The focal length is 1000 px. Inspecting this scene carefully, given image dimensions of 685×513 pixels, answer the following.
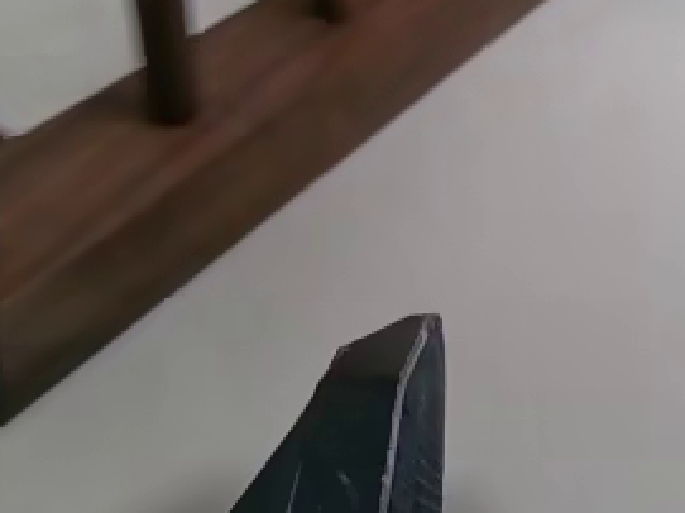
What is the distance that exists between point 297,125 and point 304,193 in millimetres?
13

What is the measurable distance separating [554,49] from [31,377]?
125 mm

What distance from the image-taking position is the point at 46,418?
0.14m

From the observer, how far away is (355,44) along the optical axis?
175 millimetres

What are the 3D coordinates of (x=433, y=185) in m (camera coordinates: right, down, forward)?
(0.016, -0.012, 0.175)

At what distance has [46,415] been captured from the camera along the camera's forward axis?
0.14m

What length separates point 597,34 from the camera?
0.695 feet

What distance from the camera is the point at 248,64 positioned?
0.552ft

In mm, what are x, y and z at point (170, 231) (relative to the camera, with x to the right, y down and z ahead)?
(-25, -4, 151)

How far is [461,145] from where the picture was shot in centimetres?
18.4

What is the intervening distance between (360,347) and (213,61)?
9.2 cm

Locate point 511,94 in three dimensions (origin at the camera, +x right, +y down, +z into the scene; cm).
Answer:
(3.4, -3.2, 19.6)

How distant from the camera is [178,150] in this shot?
0.15 metres

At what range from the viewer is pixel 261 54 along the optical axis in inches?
6.71

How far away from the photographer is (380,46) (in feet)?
0.58
